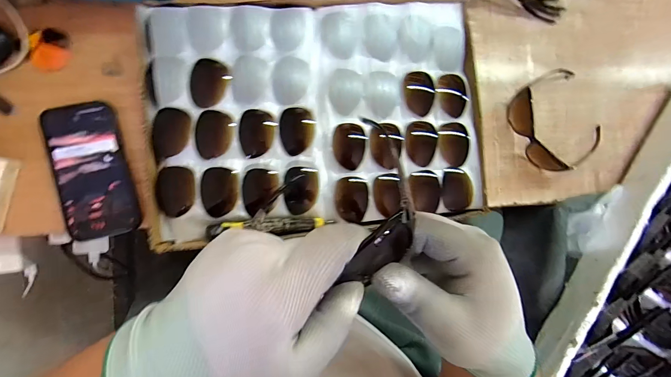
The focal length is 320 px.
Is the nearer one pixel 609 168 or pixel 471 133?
pixel 471 133

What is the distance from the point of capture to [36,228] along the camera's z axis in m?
0.418

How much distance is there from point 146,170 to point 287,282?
0.325m

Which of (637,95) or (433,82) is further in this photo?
(637,95)

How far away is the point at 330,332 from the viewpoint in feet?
0.565

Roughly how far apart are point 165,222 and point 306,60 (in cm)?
26.7

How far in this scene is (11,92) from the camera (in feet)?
1.282

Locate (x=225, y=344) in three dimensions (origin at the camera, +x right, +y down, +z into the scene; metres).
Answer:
(-0.051, 0.072, 0.148)

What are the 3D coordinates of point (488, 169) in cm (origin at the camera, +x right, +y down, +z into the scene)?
(23.8, -2.9, 49.8)

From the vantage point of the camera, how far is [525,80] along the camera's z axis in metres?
0.496

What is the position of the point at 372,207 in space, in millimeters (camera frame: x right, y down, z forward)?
(48, 25, 421)

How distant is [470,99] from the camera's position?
1.449 ft

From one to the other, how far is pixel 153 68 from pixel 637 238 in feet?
2.211

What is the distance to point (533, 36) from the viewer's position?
20.09 inches

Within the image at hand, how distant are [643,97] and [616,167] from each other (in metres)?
0.138

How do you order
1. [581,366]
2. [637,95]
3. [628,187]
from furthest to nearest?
1. [637,95]
2. [628,187]
3. [581,366]

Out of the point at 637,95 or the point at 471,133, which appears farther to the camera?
the point at 637,95

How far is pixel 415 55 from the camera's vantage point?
439 millimetres

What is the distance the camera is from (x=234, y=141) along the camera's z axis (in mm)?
389

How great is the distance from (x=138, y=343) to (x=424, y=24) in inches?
18.27

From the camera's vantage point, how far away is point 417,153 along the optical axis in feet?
1.546

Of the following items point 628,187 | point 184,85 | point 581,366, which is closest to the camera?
point 184,85

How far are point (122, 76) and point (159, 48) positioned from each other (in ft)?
0.262
